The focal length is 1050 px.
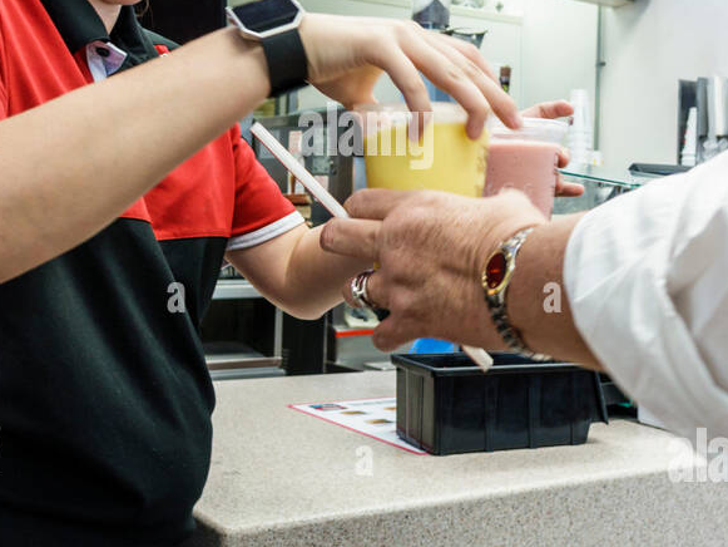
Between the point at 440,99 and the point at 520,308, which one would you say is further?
the point at 440,99

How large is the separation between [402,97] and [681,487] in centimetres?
90

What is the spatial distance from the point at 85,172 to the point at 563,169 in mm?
663

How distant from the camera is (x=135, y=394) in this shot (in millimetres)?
1080

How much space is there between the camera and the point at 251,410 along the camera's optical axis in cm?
195

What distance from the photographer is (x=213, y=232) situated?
126 centimetres

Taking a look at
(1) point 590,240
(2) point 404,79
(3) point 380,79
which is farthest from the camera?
(3) point 380,79

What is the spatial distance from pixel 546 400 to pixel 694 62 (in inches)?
137

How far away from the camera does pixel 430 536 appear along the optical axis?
55.6 inches

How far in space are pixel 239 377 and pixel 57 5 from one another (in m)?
2.10

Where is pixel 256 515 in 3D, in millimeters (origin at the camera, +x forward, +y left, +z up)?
(1320, 132, -294)

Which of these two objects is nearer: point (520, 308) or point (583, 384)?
point (520, 308)

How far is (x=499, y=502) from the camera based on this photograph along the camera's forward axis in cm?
146

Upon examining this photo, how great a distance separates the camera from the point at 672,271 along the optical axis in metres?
0.67

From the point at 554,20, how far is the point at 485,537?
4285 mm

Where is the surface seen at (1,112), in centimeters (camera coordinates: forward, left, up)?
(98, 34, 15)

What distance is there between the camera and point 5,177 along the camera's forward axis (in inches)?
32.3

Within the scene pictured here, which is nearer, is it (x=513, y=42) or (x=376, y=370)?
(x=376, y=370)

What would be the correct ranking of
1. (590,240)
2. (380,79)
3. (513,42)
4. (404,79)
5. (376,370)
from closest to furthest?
(590,240), (404,79), (380,79), (376,370), (513,42)

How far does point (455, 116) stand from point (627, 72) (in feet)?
14.3

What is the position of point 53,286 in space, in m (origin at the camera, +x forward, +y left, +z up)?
(1.03, 0.30, -0.01)

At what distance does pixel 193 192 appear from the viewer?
121 cm

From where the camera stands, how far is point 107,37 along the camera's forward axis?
1.17 metres
